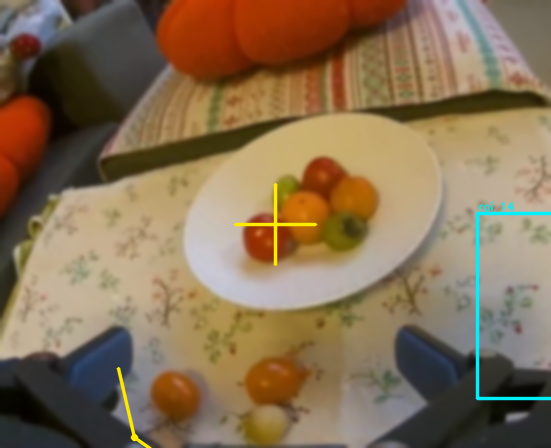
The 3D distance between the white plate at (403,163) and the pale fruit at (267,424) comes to 22 cm.
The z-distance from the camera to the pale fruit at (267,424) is 23 cm.
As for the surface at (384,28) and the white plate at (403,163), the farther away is the surface at (384,28).
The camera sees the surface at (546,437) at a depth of 5 cm.
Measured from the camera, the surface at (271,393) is 25 cm away.
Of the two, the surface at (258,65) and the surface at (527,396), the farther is the surface at (258,65).
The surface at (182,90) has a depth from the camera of 53 cm.
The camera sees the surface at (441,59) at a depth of 38 cm.
